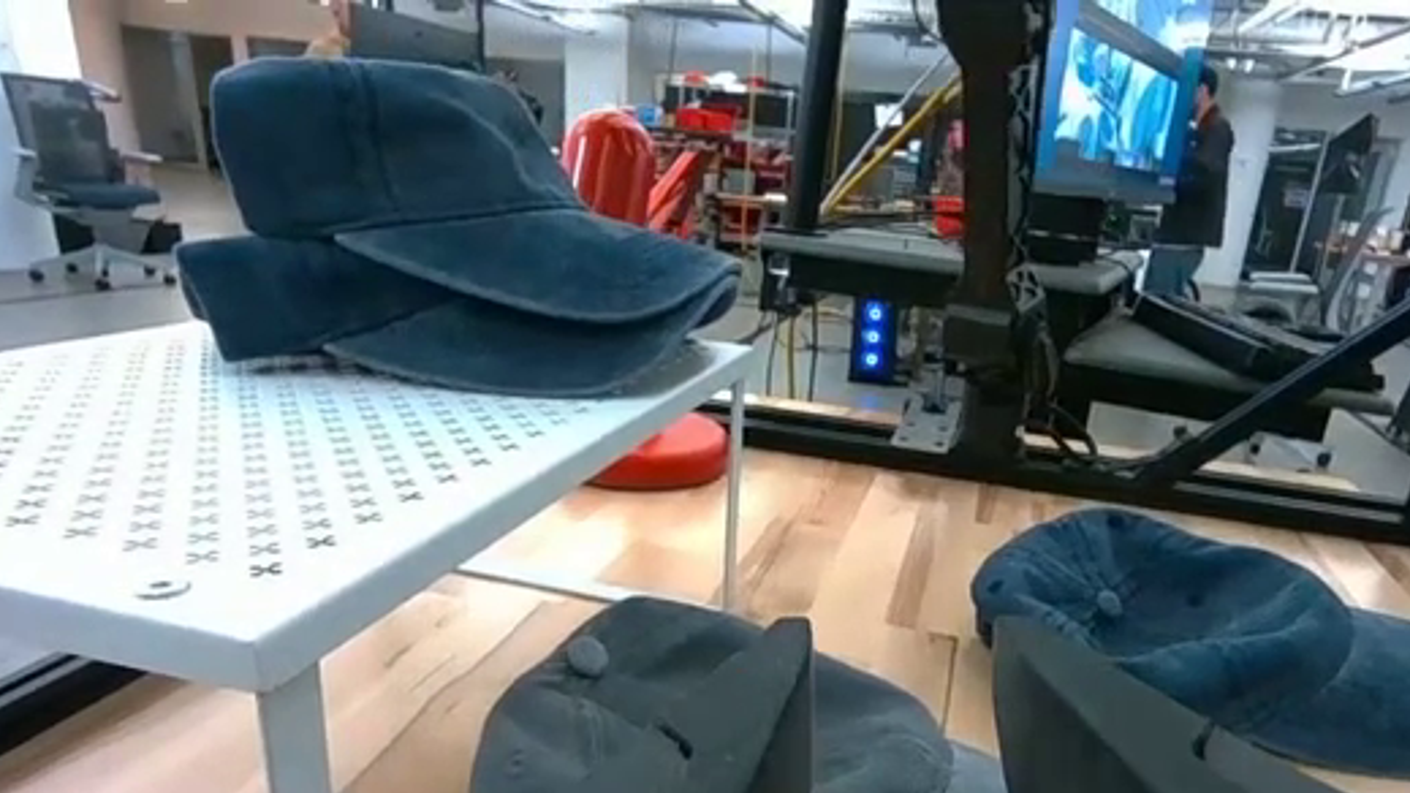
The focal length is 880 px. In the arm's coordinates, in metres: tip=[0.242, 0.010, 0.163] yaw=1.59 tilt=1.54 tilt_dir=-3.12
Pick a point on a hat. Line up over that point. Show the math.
Hat: pixel (427, 232)
Where the gripper would land: below the image
Offset right in the image ≈ -0.162 m
Offset up in the image ≈ 0.246 m
Image right, in the arm's axes = (cos(yaw), sin(yaw)) = (cos(1.59), sin(1.59)) = (-0.019, 1.000)
Image up, in the arm's axes = (-sin(yaw), cos(yaw)) = (-1.000, -0.019)
Move = offset right × image right + offset up × image up = -0.162 × (-0.019, 1.000) + 0.246 × (-1.000, -0.019) = (-0.243, -0.167) m
New position = tip + move = (0.242, 0.010) + (-0.243, -0.167) = (-0.001, -0.157) m
Distance to move = √((-0.243)² + (-0.167)²) = 0.295 m
Lined up to begin with (within 0.02 m)? 0.295 ≥ 0.02, so no
